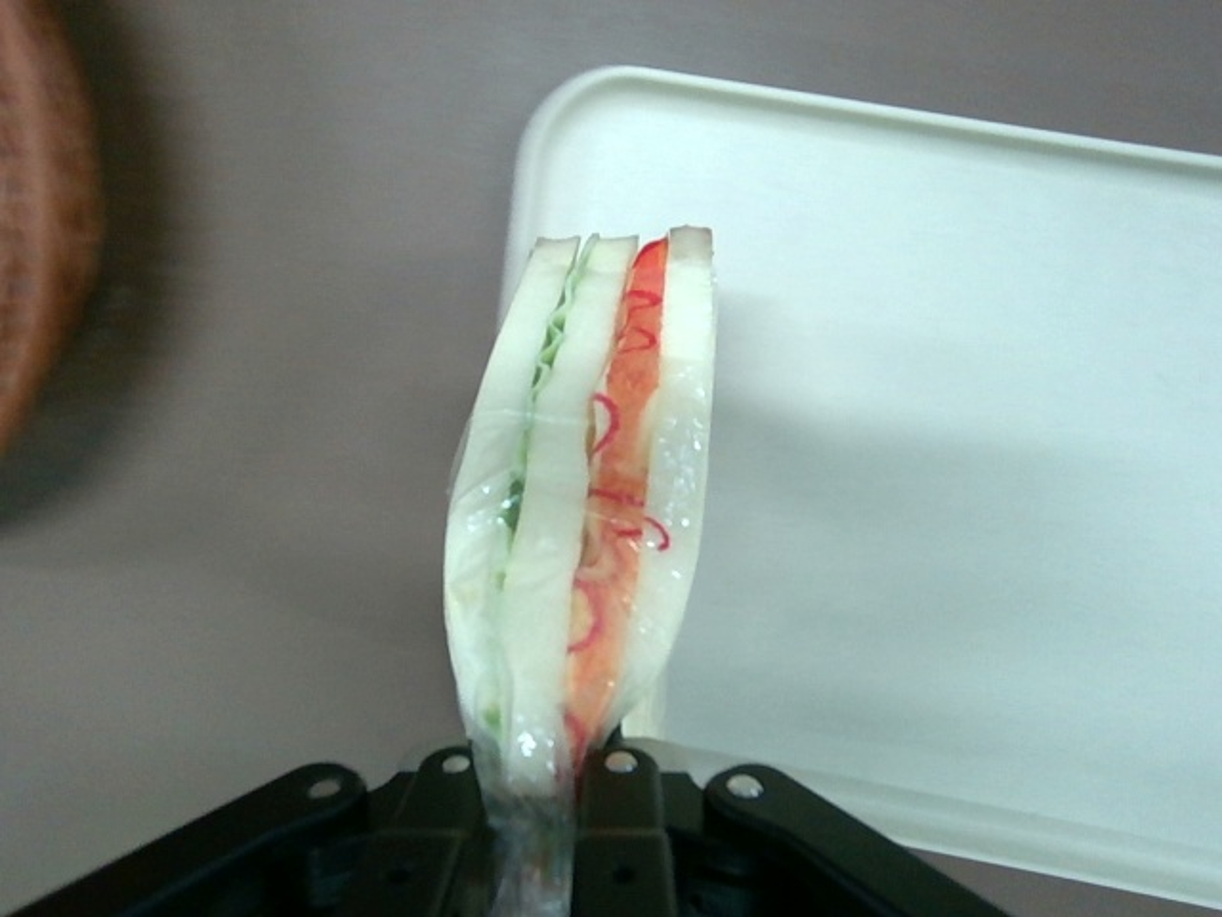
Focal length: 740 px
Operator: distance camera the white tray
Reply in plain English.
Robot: Looking through the camera, the white tray is about 11.0 in away.
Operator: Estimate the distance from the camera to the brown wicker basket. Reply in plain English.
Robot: Looking through the camera, the brown wicker basket is about 8.5 in away.
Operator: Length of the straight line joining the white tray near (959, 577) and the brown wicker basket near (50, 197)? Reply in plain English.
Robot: The distance separating the white tray near (959, 577) and the brown wicker basket near (50, 197) is roughly 12.8 in.
